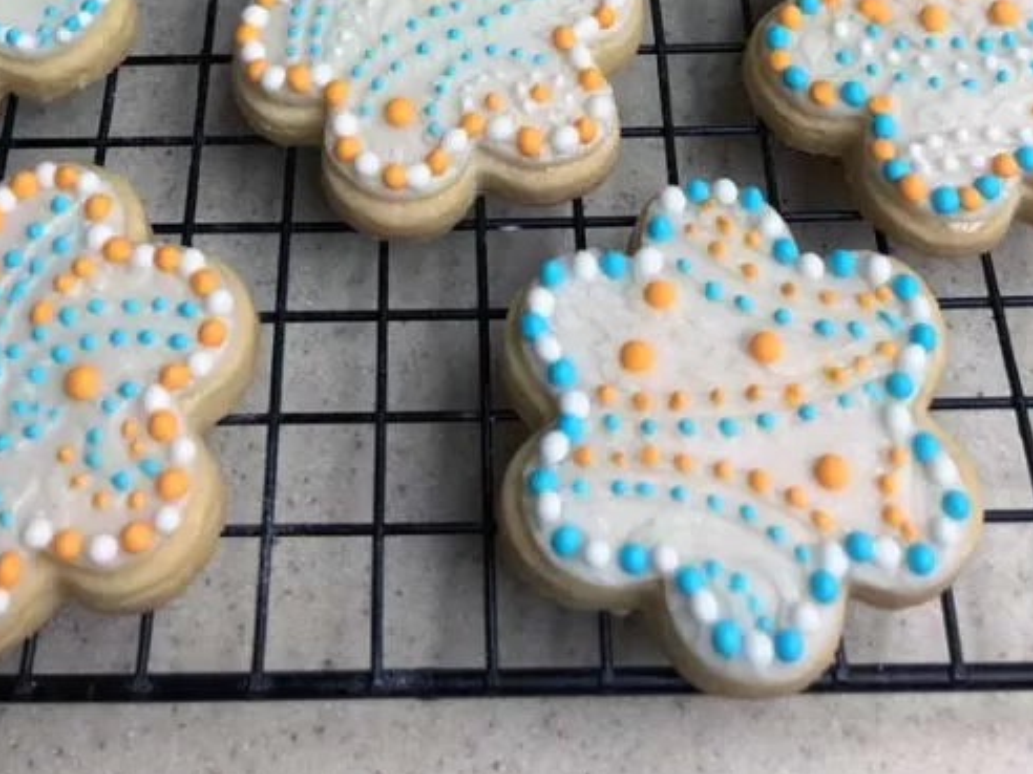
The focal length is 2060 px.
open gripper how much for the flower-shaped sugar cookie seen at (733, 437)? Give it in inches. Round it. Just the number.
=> 3
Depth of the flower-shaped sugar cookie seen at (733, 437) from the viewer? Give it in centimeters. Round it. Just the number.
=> 29
